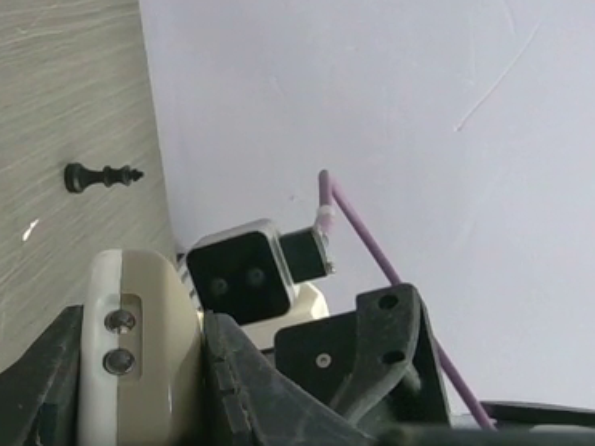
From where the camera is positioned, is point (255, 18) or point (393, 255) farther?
point (393, 255)

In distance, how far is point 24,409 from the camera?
0.272 ft

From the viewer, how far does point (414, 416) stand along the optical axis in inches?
9.71

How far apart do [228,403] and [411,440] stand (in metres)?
0.06

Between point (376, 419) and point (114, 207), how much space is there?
0.46m

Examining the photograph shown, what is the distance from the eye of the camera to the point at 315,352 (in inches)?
10.87

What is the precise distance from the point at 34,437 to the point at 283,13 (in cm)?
67.8

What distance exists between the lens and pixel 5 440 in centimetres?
7.2

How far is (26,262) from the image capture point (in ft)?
1.58

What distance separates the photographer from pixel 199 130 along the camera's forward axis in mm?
763

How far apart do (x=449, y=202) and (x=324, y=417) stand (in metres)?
0.69

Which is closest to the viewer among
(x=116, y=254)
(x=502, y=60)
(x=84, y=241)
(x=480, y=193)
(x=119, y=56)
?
(x=116, y=254)

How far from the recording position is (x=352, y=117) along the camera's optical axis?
742 millimetres

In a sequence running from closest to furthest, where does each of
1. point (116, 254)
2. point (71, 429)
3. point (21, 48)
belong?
point (71, 429) < point (116, 254) < point (21, 48)

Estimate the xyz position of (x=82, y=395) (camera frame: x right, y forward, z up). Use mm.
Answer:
(-33, 103, -27)

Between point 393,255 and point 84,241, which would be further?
point 393,255

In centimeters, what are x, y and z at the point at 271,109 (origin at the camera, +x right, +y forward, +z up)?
(-3.0, 74.7, 12.0)

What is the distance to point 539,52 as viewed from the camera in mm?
701

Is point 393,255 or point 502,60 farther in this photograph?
point 393,255

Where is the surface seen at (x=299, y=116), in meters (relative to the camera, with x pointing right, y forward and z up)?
(-0.002, 0.747, 0.112)

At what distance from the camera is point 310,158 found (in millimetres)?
763

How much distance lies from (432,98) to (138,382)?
0.66 m

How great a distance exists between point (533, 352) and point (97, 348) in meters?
0.77
